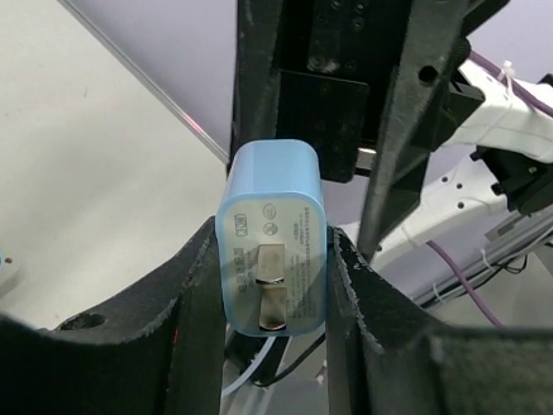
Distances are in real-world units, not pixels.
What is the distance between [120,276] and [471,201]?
0.387 m

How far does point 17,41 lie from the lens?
656 mm

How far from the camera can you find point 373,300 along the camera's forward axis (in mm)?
94

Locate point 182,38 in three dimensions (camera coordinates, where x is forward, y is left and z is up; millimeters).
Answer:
(821, 157, 283)

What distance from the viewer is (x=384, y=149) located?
0.578ft

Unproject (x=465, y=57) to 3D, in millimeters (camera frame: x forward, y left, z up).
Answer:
(311, -123, 98)

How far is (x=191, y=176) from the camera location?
741mm

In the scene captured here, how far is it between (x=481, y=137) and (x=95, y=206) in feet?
1.394

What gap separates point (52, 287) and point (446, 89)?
1.384 ft

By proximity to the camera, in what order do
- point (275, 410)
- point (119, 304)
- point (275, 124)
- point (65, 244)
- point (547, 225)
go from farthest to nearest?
point (547, 225) → point (65, 244) → point (275, 124) → point (119, 304) → point (275, 410)

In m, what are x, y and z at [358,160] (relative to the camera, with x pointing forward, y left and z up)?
(0.232, -0.039, 0.023)

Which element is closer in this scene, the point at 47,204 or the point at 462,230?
the point at 47,204

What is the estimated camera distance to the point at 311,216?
12.4 cm

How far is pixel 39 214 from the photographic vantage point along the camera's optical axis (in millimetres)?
528

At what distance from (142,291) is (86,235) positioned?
1.615 ft

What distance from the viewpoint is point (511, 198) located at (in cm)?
50.5

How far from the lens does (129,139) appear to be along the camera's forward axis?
693mm

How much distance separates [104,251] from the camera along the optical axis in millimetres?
557

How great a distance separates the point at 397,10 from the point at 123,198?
1.621 feet

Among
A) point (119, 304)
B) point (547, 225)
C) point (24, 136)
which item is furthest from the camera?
point (547, 225)

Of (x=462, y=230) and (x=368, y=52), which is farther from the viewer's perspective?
(x=462, y=230)

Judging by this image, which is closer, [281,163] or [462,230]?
[281,163]

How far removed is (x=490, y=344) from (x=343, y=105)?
191mm
